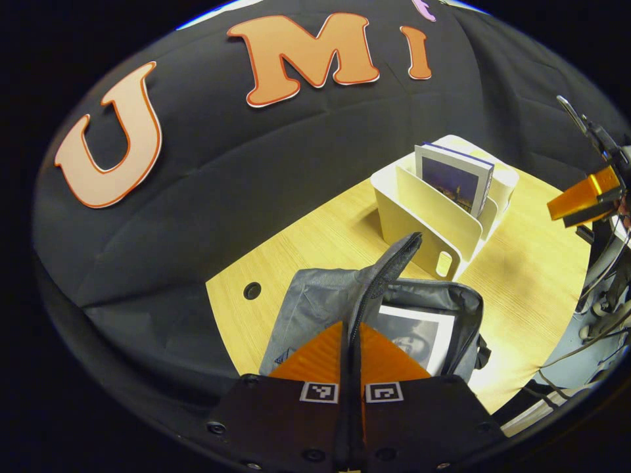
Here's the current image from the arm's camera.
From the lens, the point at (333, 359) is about 91 mm away.
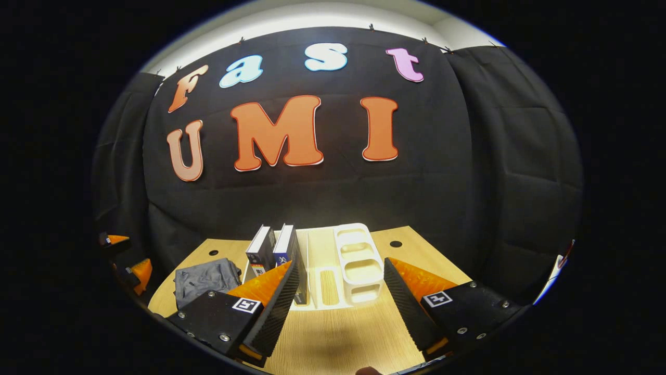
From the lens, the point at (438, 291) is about 71 mm away.
